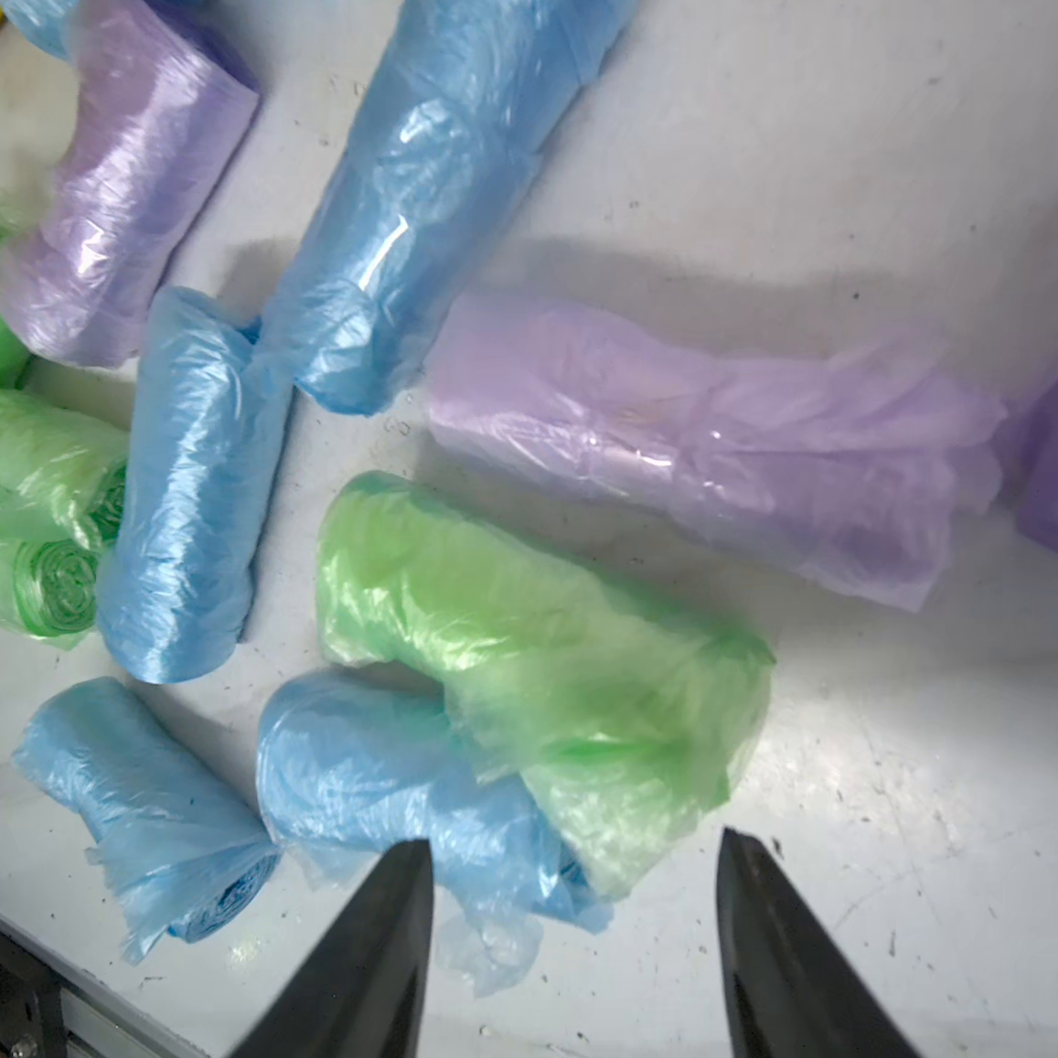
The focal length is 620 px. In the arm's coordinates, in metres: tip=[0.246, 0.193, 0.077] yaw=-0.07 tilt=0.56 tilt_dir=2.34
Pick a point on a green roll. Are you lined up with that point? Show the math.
Green roll: at (543, 678)
Where the gripper would land: (622, 806)
Error right in the image: about -0.018 m
Error up in the image: about 0.019 m
Image right, in the arm's axes = (cos(yaw), sin(yaw)) = (cos(-0.07), sin(-0.07)) = (0.998, -0.070)
Image up, in the arm's axes = (-sin(yaw), cos(yaw)) = (0.070, 0.998)
Move = error right * image right + error up * image up = -0.018 * (0.998, -0.070) + 0.019 * (0.070, 0.998) = (-0.017, 0.020) m
New position = tip + move = (0.246, 0.193) + (-0.017, 0.020) = (0.229, 0.213) m
Distance to move = sqrt((-0.017)^2 + 0.020^2) = 0.026 m
Lined up (within 0.02 m)? 0.026 >= 0.02, so no
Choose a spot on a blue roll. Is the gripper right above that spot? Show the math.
Blue roll: at (380, 784)
Where the gripper would land: (622, 806)
Error right in the image: about -0.066 m
Error up in the image: about -0.015 m (measured in the arm's xy plane; from this camera angle, the point appears above the landing spot)
Image right, in the arm's axes = (cos(yaw), sin(yaw)) = (cos(-0.07), sin(-0.07)) = (0.998, -0.070)
Image up, in the arm's axes = (-sin(yaw), cos(yaw)) = (0.070, 0.998)
Move = error right * image right + error up * image up = -0.066 * (0.998, -0.070) + (-0.015) * (0.070, 0.998) = (-0.067, -0.010) m
New position = tip + move = (0.246, 0.193) + (-0.067, -0.010) = (0.179, 0.183) m
Distance to move = sqrt((-0.067)^2 + (-0.010)^2) = 0.068 m
Lined up (within 0.02 m)? 0.068 >= 0.02, so no
